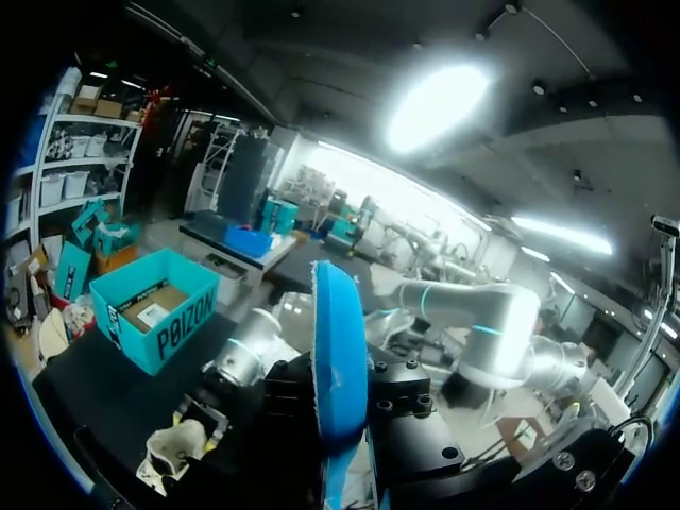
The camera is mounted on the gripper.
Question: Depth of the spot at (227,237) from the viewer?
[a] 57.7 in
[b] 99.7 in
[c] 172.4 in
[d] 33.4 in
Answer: a

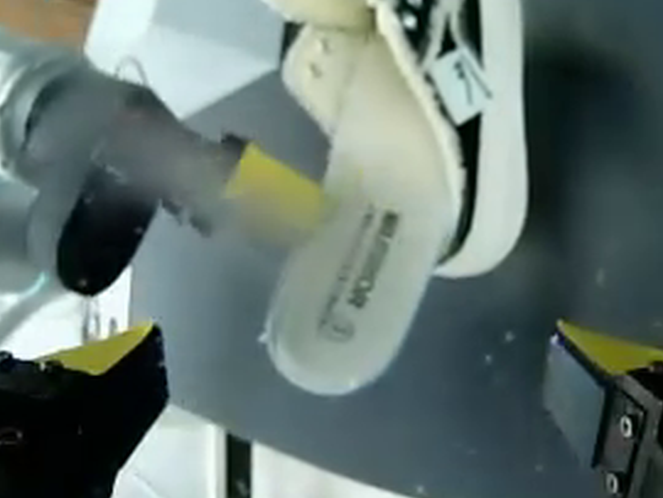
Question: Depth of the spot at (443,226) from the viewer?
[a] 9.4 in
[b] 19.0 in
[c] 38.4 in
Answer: a

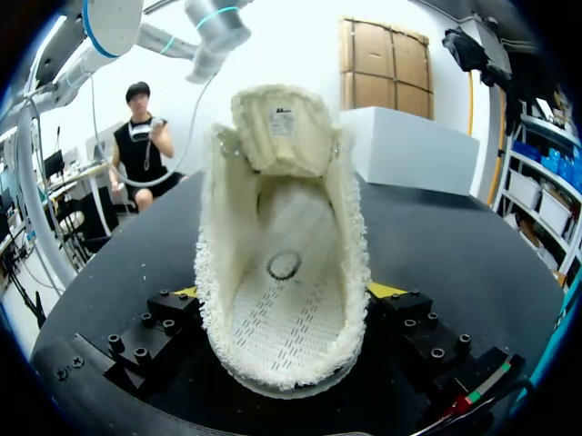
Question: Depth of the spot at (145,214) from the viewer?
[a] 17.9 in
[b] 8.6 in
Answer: b

